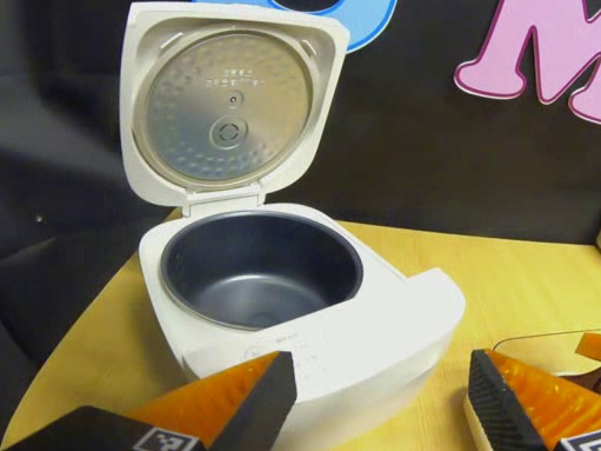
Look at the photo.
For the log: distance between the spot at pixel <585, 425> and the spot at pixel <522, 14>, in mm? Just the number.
544
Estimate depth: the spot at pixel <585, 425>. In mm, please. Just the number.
70
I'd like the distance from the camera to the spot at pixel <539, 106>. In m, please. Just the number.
0.475
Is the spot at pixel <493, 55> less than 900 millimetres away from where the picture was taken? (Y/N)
Y.
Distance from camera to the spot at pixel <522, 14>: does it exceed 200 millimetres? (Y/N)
Y.
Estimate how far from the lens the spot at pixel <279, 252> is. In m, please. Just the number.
0.487
